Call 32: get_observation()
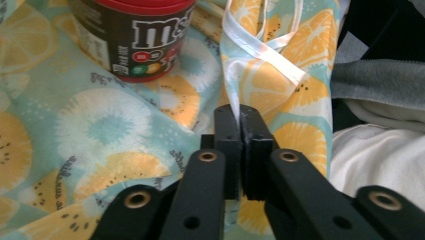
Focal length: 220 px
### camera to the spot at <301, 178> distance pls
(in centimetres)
6.1cm

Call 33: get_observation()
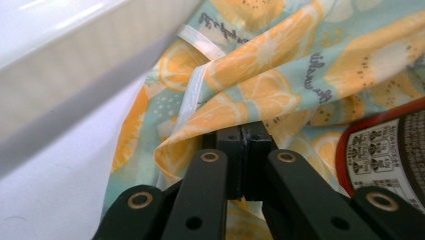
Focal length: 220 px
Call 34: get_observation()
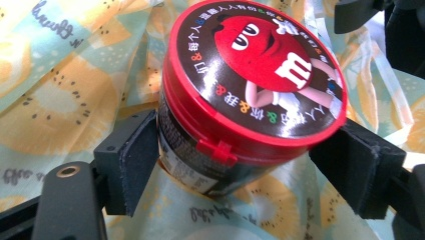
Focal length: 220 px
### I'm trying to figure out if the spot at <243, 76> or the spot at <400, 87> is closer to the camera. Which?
the spot at <243, 76>

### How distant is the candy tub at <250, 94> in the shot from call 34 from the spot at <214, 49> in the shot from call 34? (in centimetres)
1.8cm

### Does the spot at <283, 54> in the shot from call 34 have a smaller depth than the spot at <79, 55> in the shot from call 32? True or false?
true

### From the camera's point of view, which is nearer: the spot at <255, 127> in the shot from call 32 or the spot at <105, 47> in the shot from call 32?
the spot at <255, 127> in the shot from call 32

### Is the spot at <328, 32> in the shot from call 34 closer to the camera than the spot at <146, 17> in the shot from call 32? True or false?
false

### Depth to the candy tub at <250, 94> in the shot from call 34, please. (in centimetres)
6.2cm

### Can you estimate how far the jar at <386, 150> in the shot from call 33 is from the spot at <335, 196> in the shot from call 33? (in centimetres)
6.2cm

